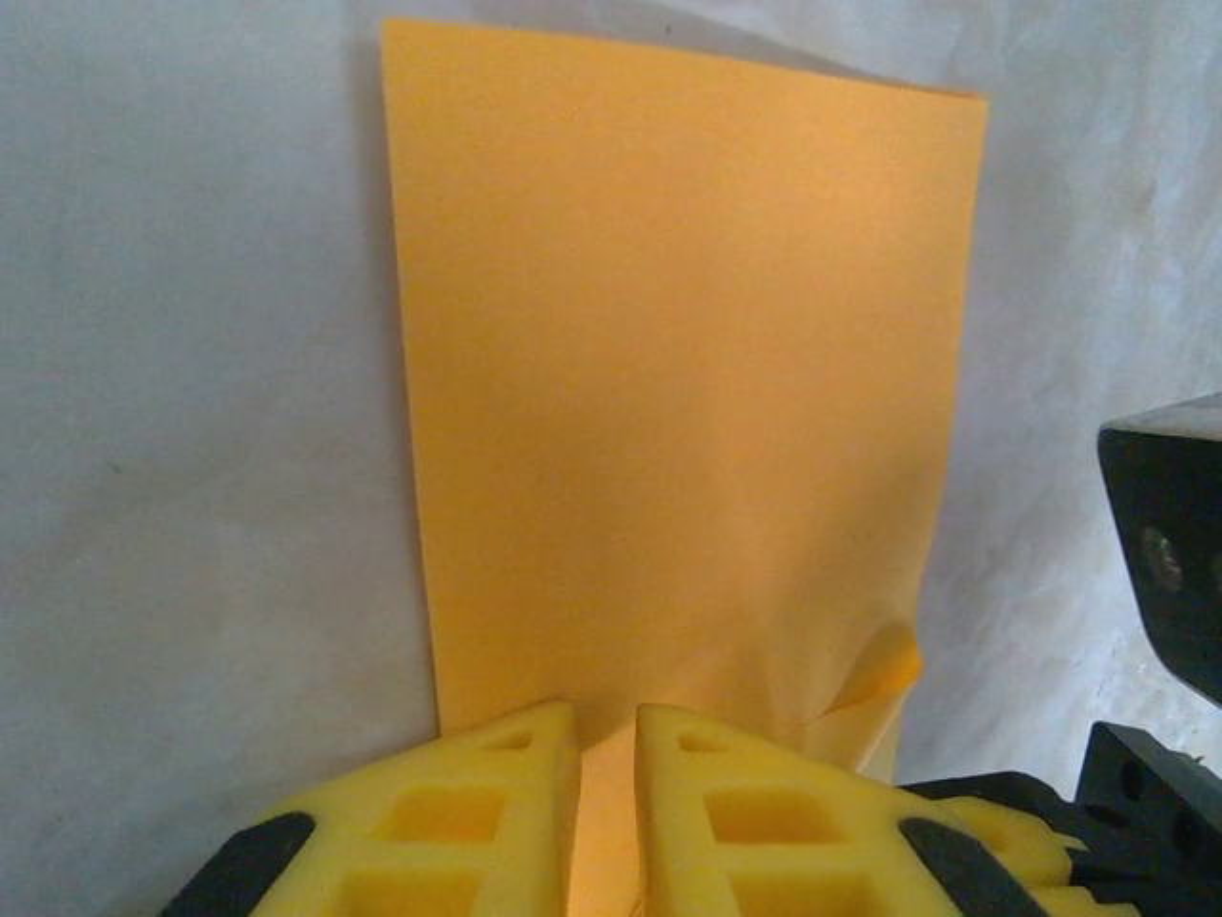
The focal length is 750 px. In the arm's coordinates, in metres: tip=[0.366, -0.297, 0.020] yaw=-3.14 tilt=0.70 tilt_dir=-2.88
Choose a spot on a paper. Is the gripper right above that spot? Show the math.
Paper: at (684, 266)
Going straight down, the gripper lands at: (590, 728)
Offset right in the image ≈ 0.012 m
Offset up in the image ≈ 0.057 m
Image right, in the arm's axes = (cos(yaw), sin(yaw)) = (cos(-3.14), sin(-3.14)) = (-1.000, -0.002)
Image up, in the arm's axes = (-sin(yaw), cos(yaw)) = (0.002, -1.000)
Move = offset right · image right + offset up · image up = 0.012 · (-1.000, -0.002) + 0.057 · (0.002, -1.000) = (-0.012, -0.057) m
New position = tip + move = (0.366, -0.297) + (-0.012, -0.057) = (0.354, -0.354) m
Length of the move = √((-0.012)² + (-0.057)²) = 0.058 m
Lined up (within 0.02 m)? 0.058 ≥ 0.02, so no
